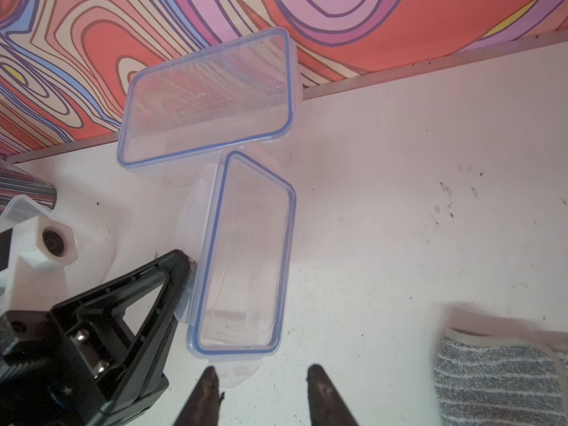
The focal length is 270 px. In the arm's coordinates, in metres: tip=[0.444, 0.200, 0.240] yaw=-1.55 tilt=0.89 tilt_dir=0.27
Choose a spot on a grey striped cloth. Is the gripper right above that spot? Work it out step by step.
Grey striped cloth: at (517, 393)
Going straight down, the gripper lands at: (322, 358)
Error right in the image ≈ 0.161 m
Error up in the image ≈ -0.021 m
Image right, in the arm's axes = (cos(yaw), sin(yaw)) = (cos(-1.55), sin(-1.55)) = (0.021, -1.000)
Image up, in the arm's axes = (-sin(yaw), cos(yaw)) = (1.000, 0.021)
Move = error right * image right + error up * image up = 0.161 * (0.021, -1.000) + (-0.021) * (1.000, 0.021) = (-0.018, -0.161) m
Target = tip + move = (0.444, 0.200) + (-0.018, -0.161) = (0.426, 0.039) m
Length of the move = sqrt((-0.018)^2 + (-0.161)^2) = 0.162 m
Lined up (within 0.02 m)? 0.162 >= 0.02, so no
